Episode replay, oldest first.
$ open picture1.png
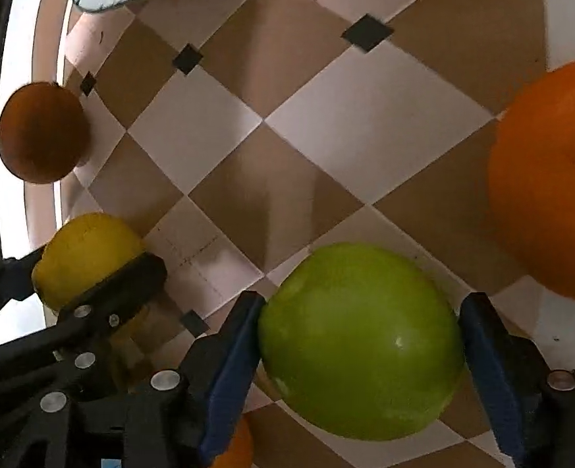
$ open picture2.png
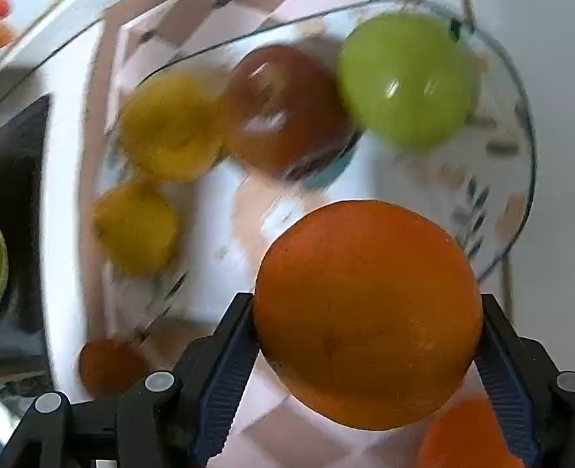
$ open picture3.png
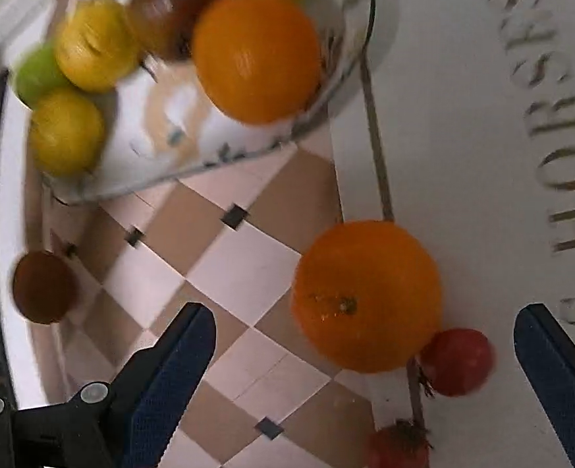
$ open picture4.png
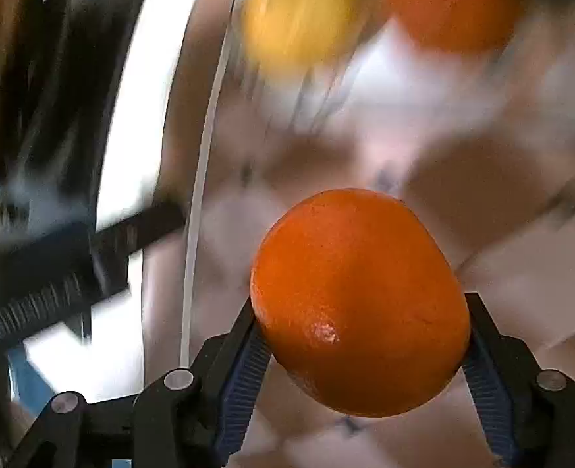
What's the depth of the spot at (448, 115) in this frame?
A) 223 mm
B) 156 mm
B
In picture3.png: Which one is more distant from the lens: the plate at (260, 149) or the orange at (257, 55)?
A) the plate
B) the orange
A
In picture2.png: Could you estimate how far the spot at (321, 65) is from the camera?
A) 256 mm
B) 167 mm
B
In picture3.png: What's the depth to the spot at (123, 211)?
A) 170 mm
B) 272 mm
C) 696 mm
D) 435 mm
B
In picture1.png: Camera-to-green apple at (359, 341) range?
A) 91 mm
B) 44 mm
A
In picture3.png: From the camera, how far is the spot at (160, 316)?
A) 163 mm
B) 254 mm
B
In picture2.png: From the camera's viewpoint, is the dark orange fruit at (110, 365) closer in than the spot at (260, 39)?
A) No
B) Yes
A
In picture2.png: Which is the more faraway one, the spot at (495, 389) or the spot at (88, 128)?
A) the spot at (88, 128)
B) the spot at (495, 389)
A
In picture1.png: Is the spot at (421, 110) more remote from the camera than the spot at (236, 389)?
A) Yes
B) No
A
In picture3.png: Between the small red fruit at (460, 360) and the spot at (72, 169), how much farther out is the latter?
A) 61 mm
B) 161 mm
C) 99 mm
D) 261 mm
C
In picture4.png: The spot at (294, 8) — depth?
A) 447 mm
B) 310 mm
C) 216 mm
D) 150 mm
D
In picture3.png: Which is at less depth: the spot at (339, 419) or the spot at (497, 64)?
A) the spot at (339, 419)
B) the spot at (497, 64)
B
